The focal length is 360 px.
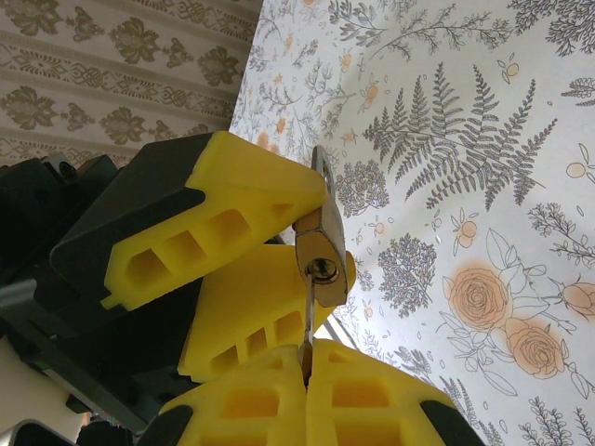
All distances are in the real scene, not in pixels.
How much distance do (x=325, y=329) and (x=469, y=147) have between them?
0.21m

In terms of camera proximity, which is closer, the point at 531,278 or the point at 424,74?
the point at 531,278

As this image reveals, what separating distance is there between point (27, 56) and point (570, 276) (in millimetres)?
689

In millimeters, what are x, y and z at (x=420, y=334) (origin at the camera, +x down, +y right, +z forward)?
(82, 87, 263)

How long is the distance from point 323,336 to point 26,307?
0.30 m

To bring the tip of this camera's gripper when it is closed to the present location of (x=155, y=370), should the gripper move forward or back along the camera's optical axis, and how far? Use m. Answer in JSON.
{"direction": "forward", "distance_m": 0.019}

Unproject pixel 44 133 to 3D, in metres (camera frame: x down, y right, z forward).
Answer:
(-0.145, -0.415, 0.582)

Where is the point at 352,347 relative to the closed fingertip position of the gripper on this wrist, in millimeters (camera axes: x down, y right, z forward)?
(76, 46, 232)

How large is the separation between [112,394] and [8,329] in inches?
1.38

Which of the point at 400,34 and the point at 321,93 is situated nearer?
the point at 400,34

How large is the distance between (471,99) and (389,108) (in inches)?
3.02

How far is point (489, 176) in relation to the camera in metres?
0.23

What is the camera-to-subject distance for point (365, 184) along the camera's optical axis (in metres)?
0.32

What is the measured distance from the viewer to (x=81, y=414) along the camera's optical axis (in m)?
0.12

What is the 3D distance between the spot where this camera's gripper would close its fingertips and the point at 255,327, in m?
0.03

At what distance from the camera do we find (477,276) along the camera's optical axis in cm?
22.9

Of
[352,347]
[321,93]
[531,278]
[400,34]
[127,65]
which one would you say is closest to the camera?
[531,278]

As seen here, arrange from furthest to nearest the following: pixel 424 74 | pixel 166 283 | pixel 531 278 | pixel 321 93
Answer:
pixel 321 93 > pixel 424 74 > pixel 531 278 > pixel 166 283

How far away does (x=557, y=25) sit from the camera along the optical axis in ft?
0.65

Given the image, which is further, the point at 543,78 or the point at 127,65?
the point at 127,65

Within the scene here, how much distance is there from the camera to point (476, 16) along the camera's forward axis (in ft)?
0.79

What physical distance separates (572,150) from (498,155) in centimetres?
3.9

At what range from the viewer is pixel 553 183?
19.5cm

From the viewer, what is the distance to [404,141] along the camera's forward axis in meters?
0.29

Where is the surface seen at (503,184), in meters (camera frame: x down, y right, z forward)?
(-0.023, 0.123, 0.218)

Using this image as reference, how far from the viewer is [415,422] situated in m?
0.06

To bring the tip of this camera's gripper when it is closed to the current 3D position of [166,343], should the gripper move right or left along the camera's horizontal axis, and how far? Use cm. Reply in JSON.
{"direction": "left", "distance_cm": 4.5}
